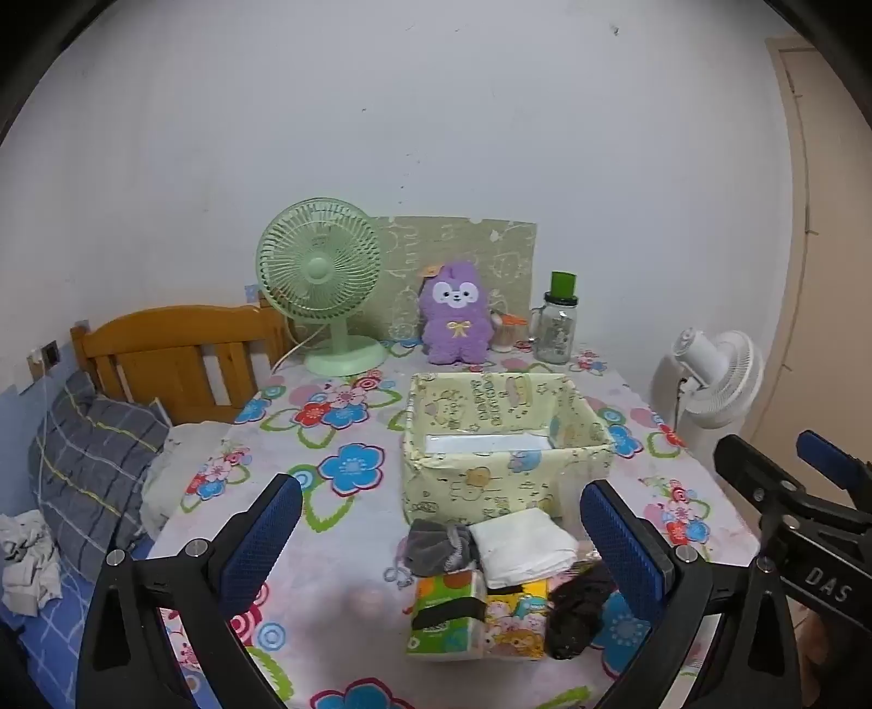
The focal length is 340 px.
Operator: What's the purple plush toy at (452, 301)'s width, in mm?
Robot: Looks like 129 millimeters.
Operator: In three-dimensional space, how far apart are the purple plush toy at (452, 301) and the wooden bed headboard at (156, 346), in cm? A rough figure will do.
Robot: roughly 83 centimeters
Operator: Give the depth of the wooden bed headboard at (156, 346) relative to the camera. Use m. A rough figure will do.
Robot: Depth: 0.70 meters.
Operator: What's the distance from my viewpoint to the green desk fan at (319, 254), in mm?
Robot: Roughly 467 millimeters from the viewpoint.
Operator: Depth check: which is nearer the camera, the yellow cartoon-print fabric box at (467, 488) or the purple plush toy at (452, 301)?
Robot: The yellow cartoon-print fabric box, it seems.
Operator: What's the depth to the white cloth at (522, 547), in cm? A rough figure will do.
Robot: 24 centimeters from the camera.
